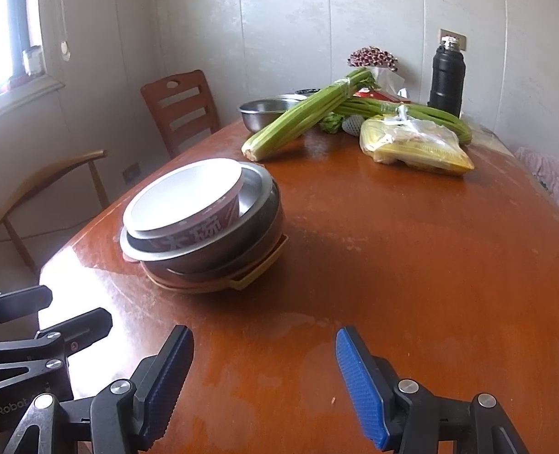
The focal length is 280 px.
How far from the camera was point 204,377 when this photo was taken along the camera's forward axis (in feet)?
0.59

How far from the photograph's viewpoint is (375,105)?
0.58 m

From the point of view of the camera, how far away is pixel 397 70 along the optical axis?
910 mm

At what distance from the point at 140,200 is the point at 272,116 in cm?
39.3

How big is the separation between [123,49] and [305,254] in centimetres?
132.7

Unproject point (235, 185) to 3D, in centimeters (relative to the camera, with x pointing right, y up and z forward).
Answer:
(-3.2, 3.1, 20.5)

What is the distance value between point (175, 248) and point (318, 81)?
3.858 ft

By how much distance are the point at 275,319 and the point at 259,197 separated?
0.10 meters

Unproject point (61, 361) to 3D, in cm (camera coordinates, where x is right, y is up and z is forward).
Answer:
(-8.9, -5.2, 8.0)

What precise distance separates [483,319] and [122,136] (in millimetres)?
1386

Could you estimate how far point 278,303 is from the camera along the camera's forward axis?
0.777 ft

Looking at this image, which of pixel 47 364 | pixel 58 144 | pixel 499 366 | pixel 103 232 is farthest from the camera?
pixel 58 144

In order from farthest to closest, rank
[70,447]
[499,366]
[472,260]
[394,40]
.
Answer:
1. [394,40]
2. [472,260]
3. [499,366]
4. [70,447]

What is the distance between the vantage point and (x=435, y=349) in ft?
0.62

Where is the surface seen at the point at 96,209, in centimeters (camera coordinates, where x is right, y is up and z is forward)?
(-75.5, 9.1, 99.5)

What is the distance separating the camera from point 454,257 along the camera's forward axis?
27.6 cm

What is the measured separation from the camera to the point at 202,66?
121.0cm

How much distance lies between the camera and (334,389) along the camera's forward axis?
170 millimetres

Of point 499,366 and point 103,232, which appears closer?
point 499,366

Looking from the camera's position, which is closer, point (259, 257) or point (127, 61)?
point (259, 257)

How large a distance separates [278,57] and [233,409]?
1.30 metres

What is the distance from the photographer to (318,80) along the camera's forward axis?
112.5 centimetres

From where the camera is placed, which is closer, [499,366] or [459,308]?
[499,366]
